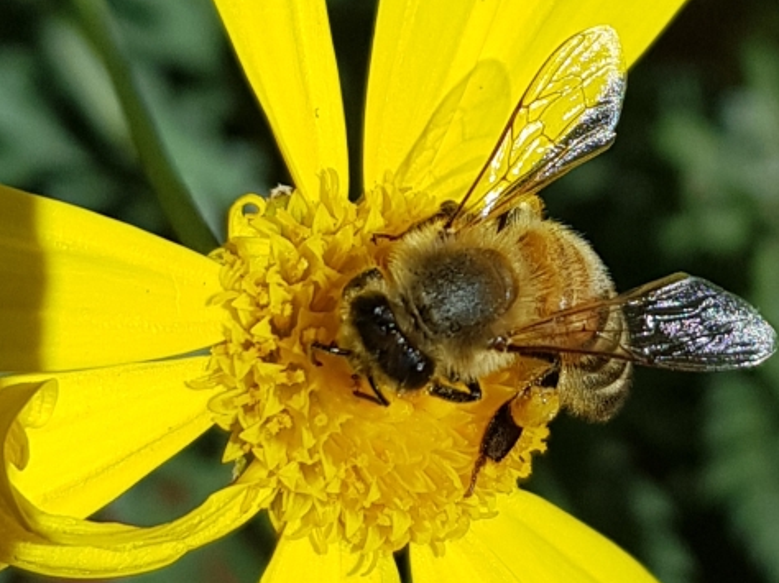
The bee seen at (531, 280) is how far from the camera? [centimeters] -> Around 7.2 centimetres.
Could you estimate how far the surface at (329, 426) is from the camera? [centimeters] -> 6.9 centimetres.
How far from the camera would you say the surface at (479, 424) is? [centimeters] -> That's 7.3 centimetres.
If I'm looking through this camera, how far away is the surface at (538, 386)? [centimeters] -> Estimated at 7.3 centimetres.
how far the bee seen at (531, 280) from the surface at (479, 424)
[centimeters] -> 0.5 centimetres
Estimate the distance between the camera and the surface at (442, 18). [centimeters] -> Roughly 7.1 centimetres from the viewpoint.
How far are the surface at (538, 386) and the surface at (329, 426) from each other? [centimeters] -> ~0.8 centimetres
